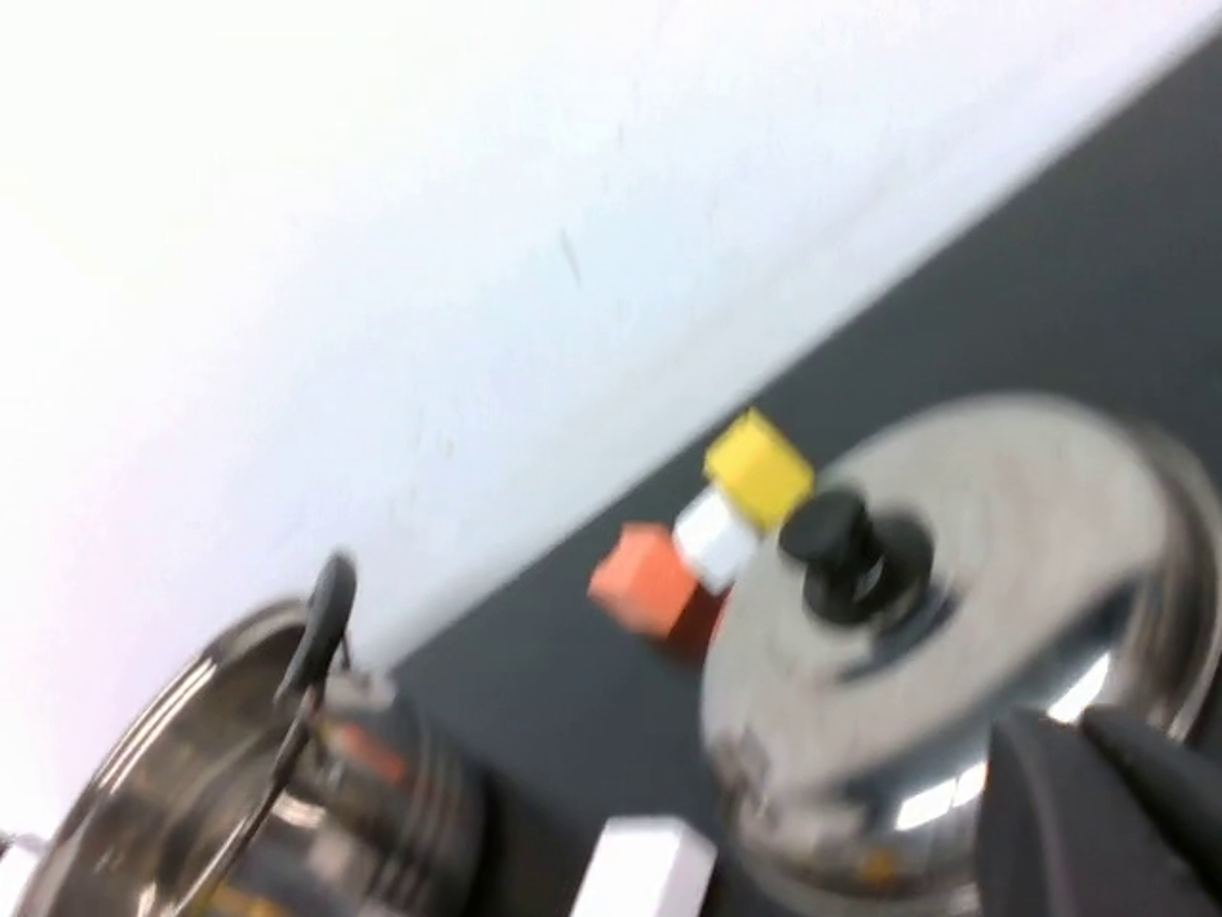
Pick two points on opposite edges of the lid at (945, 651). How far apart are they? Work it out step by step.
Physical size ≈ 22.2 cm
Edges: (728, 831), (1188, 452)
Size in the image = sqrt((1188 - 728)^2 + (831 - 452)^2) = 596 px
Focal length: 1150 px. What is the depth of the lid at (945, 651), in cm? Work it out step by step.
Distance = focal length * physical size / size in the image = 1150 * 22.2 / 596 = 42.8 cm
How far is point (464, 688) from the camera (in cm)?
69.1
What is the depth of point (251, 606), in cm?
80.6
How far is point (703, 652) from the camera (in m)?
0.55
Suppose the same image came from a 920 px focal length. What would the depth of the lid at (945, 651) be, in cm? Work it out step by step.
Distance = focal length * physical size / size in the image = 920 * 22.2 / 596 = 34.3 cm
